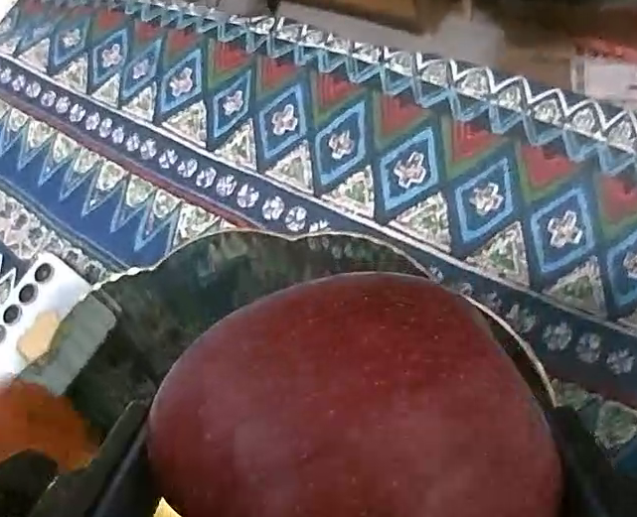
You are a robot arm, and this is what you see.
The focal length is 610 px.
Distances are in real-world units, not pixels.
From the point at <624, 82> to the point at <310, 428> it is 54.3 cm.
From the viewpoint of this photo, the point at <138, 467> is 9.9 cm away.
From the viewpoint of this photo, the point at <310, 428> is 8.3 cm away.
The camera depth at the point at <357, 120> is 28.0 cm.
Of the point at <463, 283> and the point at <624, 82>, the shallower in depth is the point at <463, 283>.
